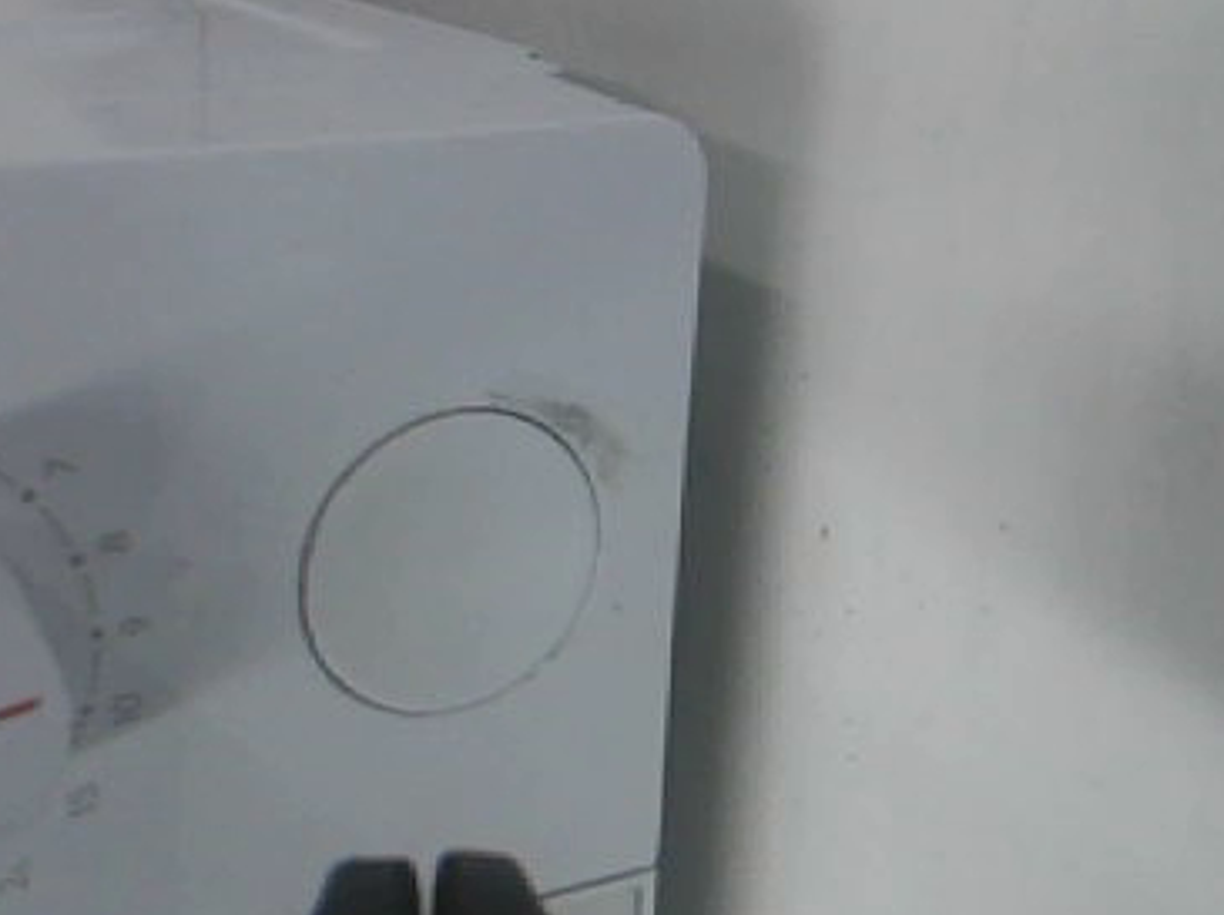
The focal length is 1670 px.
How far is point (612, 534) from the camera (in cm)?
18.9
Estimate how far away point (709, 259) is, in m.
0.21
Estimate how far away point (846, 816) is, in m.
0.20
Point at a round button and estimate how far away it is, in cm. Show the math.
Pixel: (447, 561)
Edges: (342, 688), (560, 433)
Apparent size = sqrt((560 - 342)**2 + (688 - 433)**2) = 335 px
Actual size ~ 3.6 cm
Depth = focal length * actual size / apparent size = 1670 * 3.6 / 335 = 17.9 cm
